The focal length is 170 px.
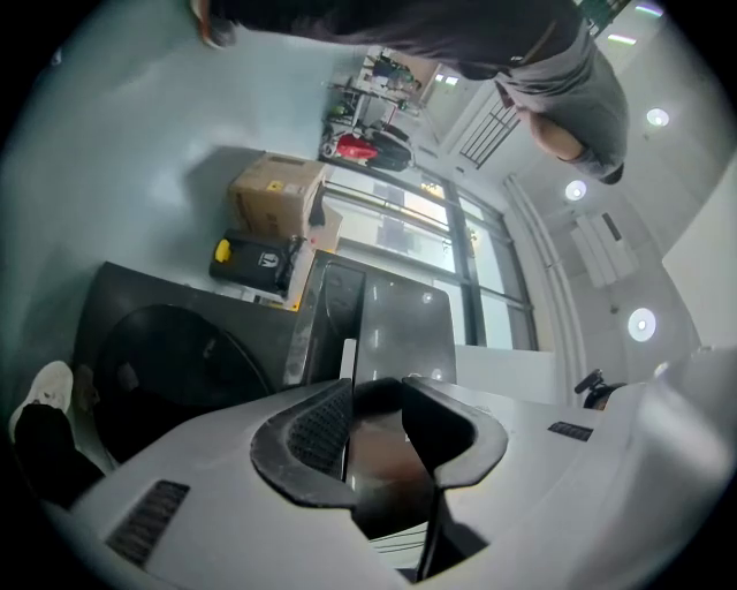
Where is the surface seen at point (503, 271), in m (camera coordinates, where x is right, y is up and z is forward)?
(2.646, 0.402, 3.016)

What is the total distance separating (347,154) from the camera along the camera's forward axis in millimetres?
2119

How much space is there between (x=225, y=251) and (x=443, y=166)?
411.5 cm

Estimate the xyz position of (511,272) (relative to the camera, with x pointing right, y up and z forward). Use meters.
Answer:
(2.984, 0.403, 3.139)

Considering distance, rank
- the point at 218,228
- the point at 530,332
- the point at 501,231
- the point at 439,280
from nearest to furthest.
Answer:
the point at 218,228 → the point at 439,280 → the point at 530,332 → the point at 501,231

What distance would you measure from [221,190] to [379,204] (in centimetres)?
191.1

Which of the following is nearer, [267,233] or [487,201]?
[267,233]

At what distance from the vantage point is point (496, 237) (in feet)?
11.153

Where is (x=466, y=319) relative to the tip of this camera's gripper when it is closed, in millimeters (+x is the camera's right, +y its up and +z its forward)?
(1236, -318, 2000)

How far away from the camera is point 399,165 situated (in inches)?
94.54

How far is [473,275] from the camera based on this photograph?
2.313m

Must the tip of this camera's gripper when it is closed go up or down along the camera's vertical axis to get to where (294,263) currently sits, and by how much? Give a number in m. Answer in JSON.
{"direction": "up", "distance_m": 0.206}

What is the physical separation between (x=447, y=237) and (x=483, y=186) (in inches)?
95.57

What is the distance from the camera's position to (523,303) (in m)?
2.757

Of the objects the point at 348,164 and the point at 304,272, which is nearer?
the point at 304,272

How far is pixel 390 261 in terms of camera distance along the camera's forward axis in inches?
79.48

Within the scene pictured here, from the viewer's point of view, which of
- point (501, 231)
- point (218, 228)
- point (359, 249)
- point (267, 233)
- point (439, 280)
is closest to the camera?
point (218, 228)

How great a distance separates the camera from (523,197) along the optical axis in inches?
134.16

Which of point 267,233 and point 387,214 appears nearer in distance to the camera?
point 267,233

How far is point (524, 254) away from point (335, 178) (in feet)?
13.698

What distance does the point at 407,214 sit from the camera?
2.368 meters

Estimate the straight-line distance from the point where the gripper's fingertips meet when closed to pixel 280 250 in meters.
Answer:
0.989

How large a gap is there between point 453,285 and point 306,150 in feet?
8.315

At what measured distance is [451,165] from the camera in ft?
10.358

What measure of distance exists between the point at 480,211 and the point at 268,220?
14.536 ft

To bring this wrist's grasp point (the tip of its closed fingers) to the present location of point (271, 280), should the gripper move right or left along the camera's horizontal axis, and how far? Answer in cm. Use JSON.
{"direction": "left", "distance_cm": 53.9}

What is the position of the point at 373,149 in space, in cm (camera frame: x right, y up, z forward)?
(2.7, 205.0, 211.2)
